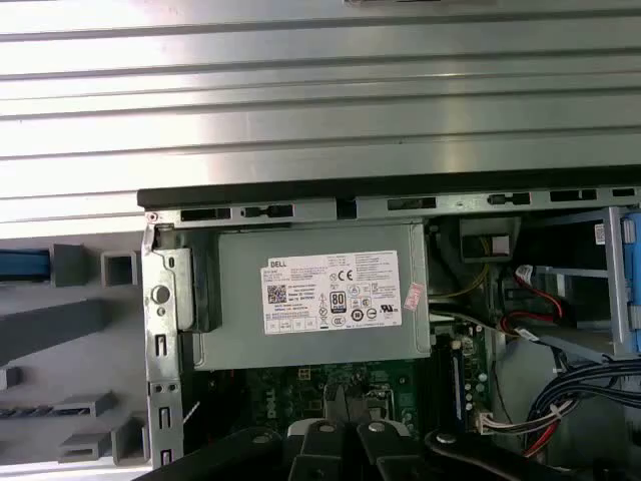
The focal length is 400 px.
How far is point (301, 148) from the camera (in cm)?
38.4
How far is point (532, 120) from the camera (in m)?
0.389
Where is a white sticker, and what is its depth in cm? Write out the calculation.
Pixel: (335, 291)
Edges: (263, 297), (399, 287)
Span in pixels = sqrt((399 - 263)^2 + (297 - 287)^2) = 136 px
Physical span: about 7.7 cm
Depth = focal length * physical span / span in pixels = 400 * 7.7 / 136 = 22.6 cm
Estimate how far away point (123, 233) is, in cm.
37.5
